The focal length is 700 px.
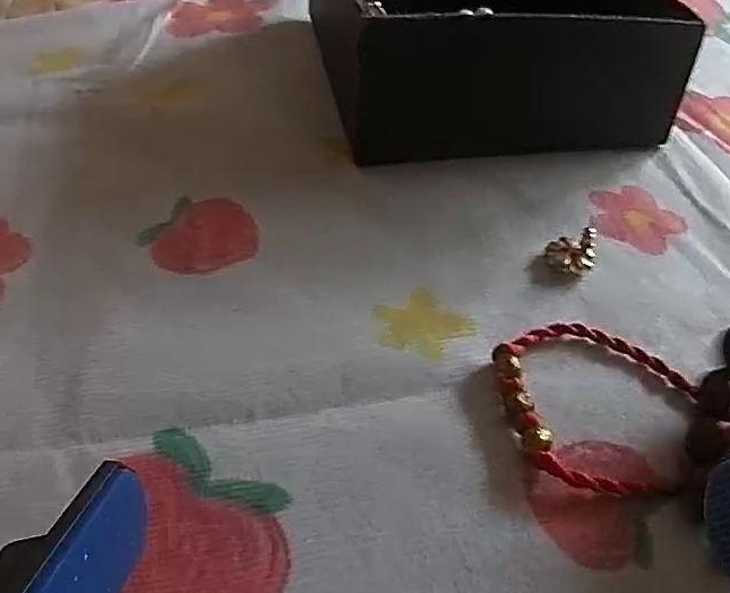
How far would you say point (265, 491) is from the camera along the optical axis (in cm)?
15.2

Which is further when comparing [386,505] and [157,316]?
[157,316]

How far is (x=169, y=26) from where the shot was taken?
310mm

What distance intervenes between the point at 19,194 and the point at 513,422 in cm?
17.9

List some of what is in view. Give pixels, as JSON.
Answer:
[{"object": "red cord bracelet", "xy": [589, 415]}]

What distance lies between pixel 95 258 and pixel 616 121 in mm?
187

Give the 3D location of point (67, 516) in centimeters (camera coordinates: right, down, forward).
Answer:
(-4.5, 3.3, 9.4)

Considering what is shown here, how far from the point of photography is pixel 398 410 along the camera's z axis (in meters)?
0.17

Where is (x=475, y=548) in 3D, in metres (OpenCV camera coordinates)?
(0.023, 0.055, 0.144)

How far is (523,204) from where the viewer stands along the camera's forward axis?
226mm

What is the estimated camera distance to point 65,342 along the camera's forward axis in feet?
0.59

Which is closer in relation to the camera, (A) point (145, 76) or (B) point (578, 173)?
(B) point (578, 173)

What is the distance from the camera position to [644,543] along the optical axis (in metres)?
0.14

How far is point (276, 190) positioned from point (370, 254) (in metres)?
0.04

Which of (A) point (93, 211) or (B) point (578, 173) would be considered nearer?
(A) point (93, 211)

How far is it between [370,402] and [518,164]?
11.5cm

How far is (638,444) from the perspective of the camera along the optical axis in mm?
163

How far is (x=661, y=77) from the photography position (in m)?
0.23
